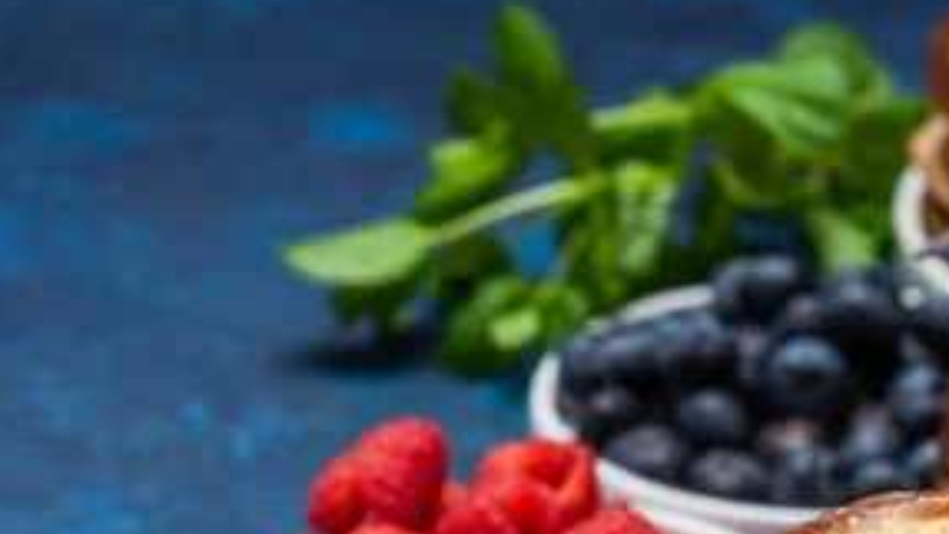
### How far apart are the mint sprig at pixel (615, 190) and the point at (94, 426) in real space, point to point, in meters?
About 0.13 m.

### depth of the mint sprig at pixel (615, 190)
(Unit: meters)
About 0.83 m.

### Need the closer of the point at (681, 54) and the point at (698, 363) to the camera.
The point at (698, 363).

### please estimate depth for the point at (77, 293)
(Unit: meters)
About 0.85 m.

